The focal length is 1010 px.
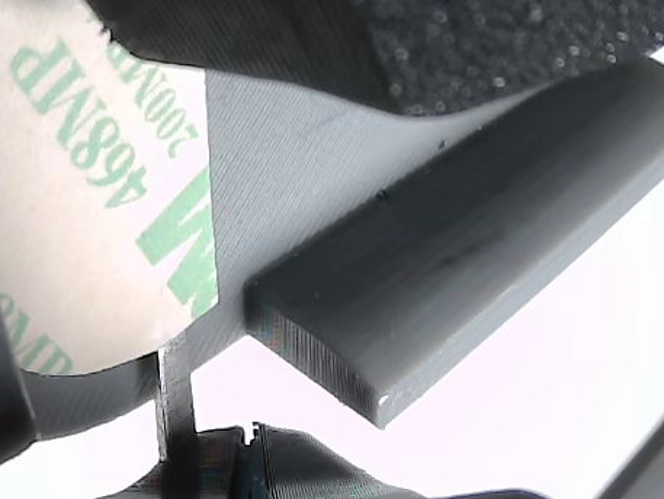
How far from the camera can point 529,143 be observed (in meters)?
0.138

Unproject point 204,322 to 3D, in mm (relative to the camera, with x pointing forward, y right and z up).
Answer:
(110, -14, -8)

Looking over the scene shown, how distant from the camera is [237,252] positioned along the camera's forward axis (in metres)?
0.110

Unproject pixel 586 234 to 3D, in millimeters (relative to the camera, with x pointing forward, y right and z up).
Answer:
(131, 34, 2)

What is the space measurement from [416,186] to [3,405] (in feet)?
0.250

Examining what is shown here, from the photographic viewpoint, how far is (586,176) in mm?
134

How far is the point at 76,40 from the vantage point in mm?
77

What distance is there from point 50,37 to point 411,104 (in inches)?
1.24

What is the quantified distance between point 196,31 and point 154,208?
37 millimetres

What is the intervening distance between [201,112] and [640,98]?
8.3 cm

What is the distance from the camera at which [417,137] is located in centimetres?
12.7

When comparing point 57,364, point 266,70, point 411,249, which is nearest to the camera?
point 266,70

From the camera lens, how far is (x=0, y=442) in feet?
0.208

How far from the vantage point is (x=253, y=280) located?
0.375 feet

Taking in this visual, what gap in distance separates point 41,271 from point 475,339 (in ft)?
0.177

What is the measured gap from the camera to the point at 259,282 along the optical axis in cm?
11.4

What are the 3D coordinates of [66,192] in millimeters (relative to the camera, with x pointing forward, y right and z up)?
(85, -23, 5)

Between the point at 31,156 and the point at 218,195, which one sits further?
the point at 218,195

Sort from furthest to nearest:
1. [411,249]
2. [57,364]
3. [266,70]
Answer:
[411,249], [57,364], [266,70]

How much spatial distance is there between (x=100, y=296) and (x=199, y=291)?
0.015m

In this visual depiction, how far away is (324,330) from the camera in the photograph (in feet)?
0.360

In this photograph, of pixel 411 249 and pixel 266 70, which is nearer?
pixel 266 70

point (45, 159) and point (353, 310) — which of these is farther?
point (353, 310)
